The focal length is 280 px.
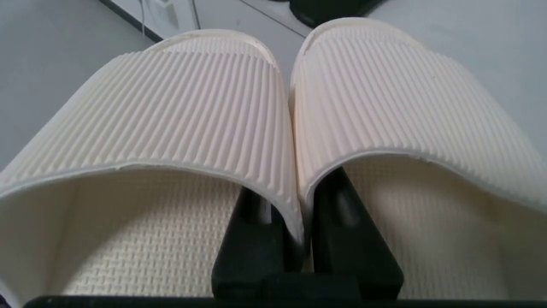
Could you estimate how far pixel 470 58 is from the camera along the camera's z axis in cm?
37.8

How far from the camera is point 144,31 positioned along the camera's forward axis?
3.013 feet

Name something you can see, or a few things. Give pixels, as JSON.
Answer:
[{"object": "white slippers", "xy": [197, 102]}]

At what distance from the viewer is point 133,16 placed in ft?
2.932
